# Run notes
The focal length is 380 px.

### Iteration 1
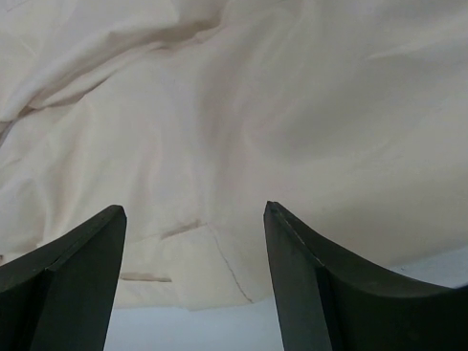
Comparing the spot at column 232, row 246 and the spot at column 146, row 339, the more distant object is the spot at column 146, row 339.
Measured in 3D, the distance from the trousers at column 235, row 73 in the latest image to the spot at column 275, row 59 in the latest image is 3.2cm.

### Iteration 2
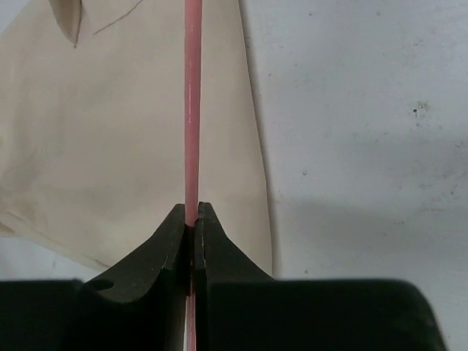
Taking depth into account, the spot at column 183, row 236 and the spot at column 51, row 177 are 33.4cm apart.
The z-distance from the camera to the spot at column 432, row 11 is 17.3cm.

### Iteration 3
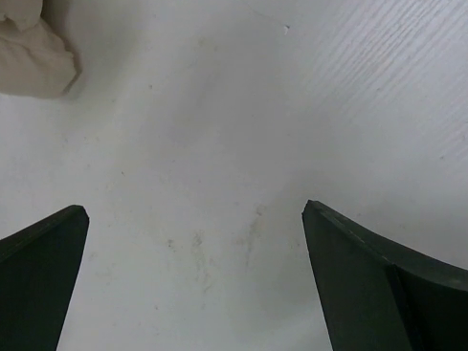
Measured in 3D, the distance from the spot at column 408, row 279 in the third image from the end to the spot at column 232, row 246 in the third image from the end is 22.3cm.
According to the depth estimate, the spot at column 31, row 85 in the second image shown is 36.0cm from the camera.
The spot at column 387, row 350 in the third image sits 8.5cm from the camera.
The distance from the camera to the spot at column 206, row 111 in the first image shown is 28.5cm.
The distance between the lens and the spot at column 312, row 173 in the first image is 26.1cm.
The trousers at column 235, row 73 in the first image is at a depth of 27.3cm.
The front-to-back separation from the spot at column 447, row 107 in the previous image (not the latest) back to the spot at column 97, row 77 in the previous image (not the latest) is 11.4cm.
